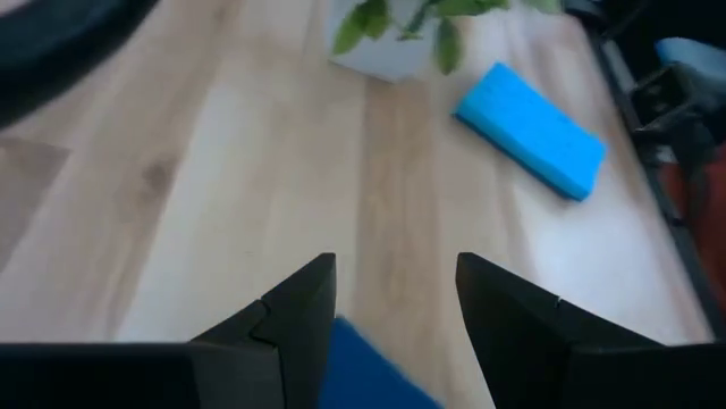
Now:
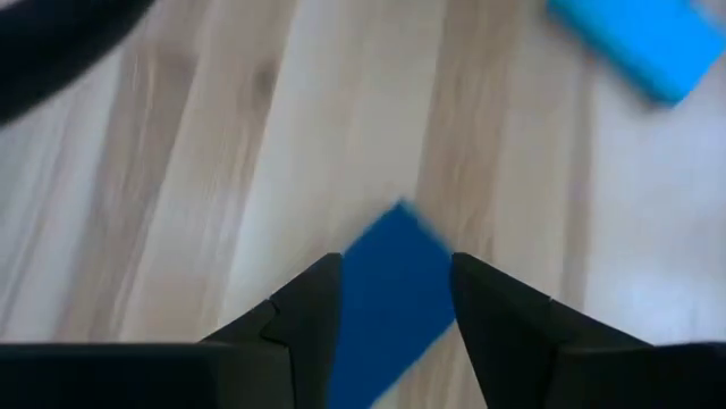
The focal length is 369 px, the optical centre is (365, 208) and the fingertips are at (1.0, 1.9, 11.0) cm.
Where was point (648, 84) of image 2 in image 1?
[555, 185]
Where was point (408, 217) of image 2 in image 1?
[349, 331]
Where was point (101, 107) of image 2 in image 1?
out of view
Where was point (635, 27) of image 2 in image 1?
[534, 137]
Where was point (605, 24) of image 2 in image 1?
[511, 133]
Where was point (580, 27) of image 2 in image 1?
[487, 136]
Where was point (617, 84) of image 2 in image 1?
[530, 185]
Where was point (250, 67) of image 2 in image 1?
[138, 162]
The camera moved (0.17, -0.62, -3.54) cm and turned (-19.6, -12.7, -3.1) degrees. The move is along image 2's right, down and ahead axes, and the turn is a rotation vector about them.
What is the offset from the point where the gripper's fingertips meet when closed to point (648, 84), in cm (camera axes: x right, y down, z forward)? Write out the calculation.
Match in image 1: (555, 185)
Lens distortion: small
Without the rotation = (555, 185) rotated by (19.6, 12.7, 3.1) degrees = (704, 50)
Shift in x = 704 − 648 = 56 px
Pixels from centre = 704 − 365 = 339 px
Depth = (focal length × move right − pixels from centre × move ahead) / shift = (369 × 0.17 − 339 × (-3.54)) / 56 = (62.73 − (-1200.06)) / 56 = 1262.79 / 56 = 22.5 cm
Right of the camera ≈ 17.5 cm
Down from the camera ≈ -7.6 cm
Offset = (right, down, depth) − fingertips = (17.5, -7.6, 22.5) − (1.0, 1.9, 11.0) = (16.5, -9.5, 11.5) cm
Between the fingers? no
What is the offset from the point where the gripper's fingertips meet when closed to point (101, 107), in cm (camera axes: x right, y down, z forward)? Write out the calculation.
Match in image 1: out of view, so can't triangulate
Depth by eye ≈ 19.0 cm
Right of the camera ≈ -13.8 cm
Down from the camera ≈ -5.3 cm
Offset = (right, down, depth) − fingertips = (-13.8, -5.3, 19.0) − (1.0, 1.9, 11.0) = (-14.8, -7.2, 8.0) cm
Between the fingers? no
